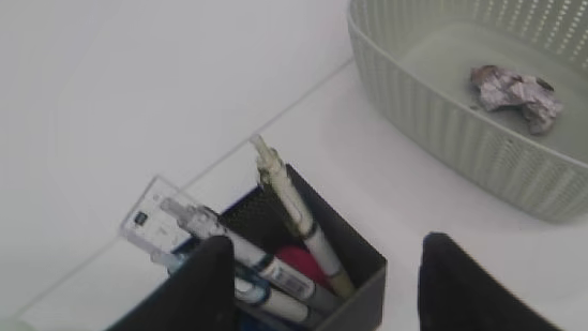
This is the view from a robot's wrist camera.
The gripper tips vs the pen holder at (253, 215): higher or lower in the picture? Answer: The gripper tips are lower in the picture.
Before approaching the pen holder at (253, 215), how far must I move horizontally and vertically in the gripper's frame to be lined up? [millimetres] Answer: It's 36 millimetres left and 62 millimetres down.
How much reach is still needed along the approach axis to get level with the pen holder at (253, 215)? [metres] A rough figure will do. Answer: Roughly 0.13 metres ahead of the tips.
